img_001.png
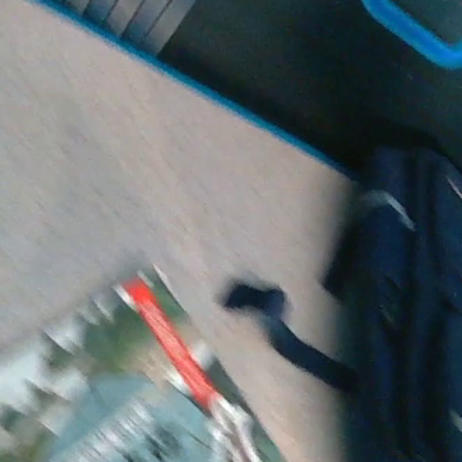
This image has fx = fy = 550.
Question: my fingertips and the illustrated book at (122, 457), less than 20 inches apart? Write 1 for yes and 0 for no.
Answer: 1

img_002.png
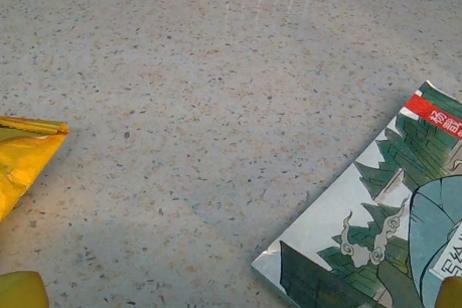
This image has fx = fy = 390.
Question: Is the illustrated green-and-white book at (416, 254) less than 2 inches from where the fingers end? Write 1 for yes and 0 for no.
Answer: 0

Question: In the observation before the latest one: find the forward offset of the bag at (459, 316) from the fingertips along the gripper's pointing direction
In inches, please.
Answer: 11.4 inches

